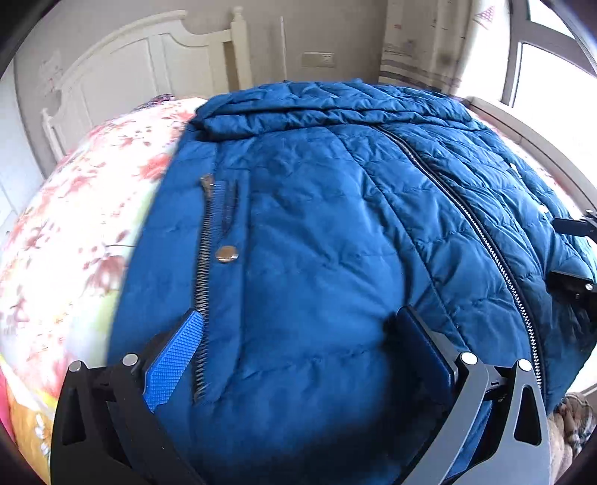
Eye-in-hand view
How much distance separates the camera from the surface at (225, 223)?
about 152 mm
From the camera's viewpoint, is the surface at (196, 338) closer in than the surface at (278, 161)? (Y/N)
Y
Tell me how far into the scene the surface at (152, 245) sits, measured from the camera.
about 141 mm
How far does the surface at (148, 136) lie from the point of view of this shot?
about 299 mm
I want the one farther from the camera, the surface at (302, 187) or the surface at (120, 184).
the surface at (120, 184)
What's the length of the vector from the surface at (148, 136) to the surface at (302, 187)?
about 327 mm
